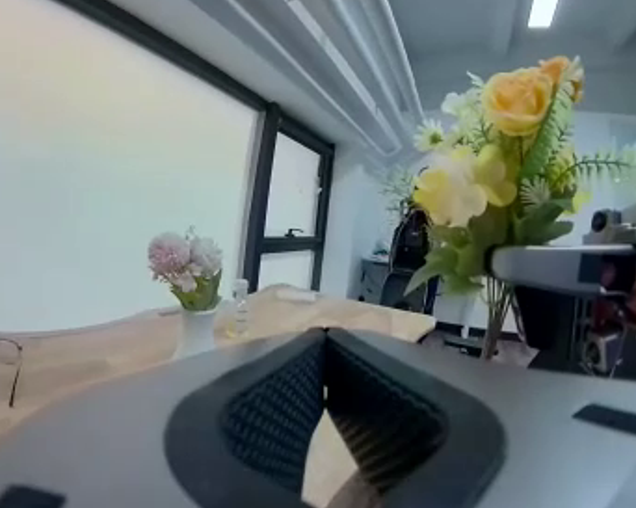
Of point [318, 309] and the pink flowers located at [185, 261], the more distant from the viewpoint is point [318, 309].
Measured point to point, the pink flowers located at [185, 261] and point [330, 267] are two hundred fifteen centimetres apart.
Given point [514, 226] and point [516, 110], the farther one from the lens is point [514, 226].
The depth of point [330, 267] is two hundred fifty-one centimetres.
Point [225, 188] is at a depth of one hundred forty-eight centimetres.
